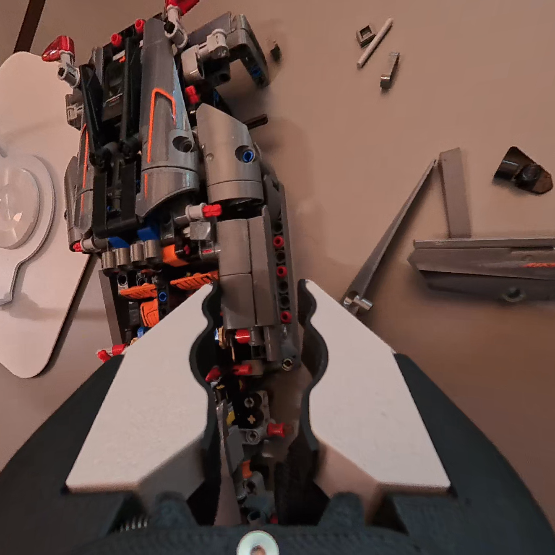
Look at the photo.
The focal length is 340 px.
Estimate depth: the thin grey strut at column 394, row 230.
approximately 6.2 inches

Check whether the distance from the camera to the point at column 57, row 383 is below 5.5 inches.
no

How far is the grey body panel at column 511, row 270 from the thin grey strut at column 394, row 230?
approximately 1.9 inches

What's the range from the camera to the grey body panel at column 511, row 270?
approximately 5.4 inches

